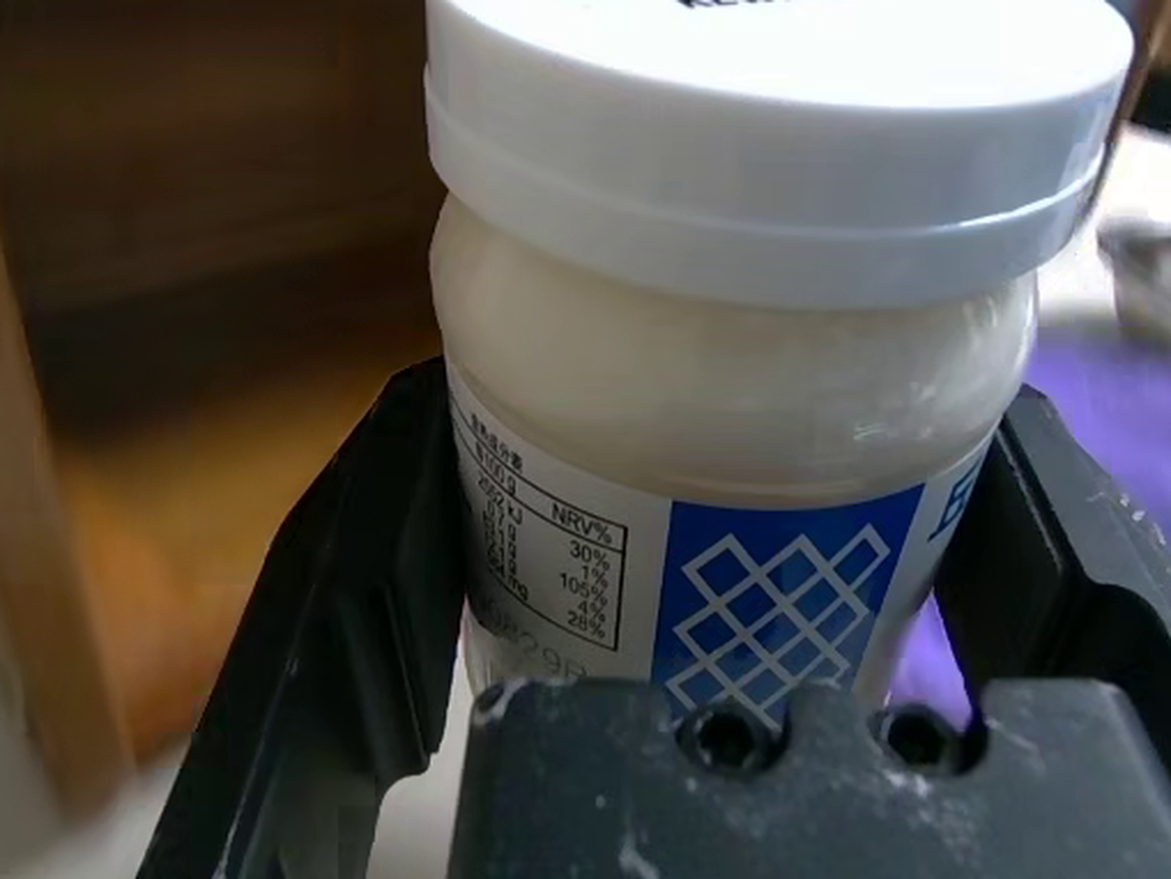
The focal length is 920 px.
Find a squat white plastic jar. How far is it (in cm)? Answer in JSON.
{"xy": [767, 155], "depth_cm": 5.3}
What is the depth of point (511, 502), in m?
0.074
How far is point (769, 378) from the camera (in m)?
0.061
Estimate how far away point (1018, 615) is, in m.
0.076
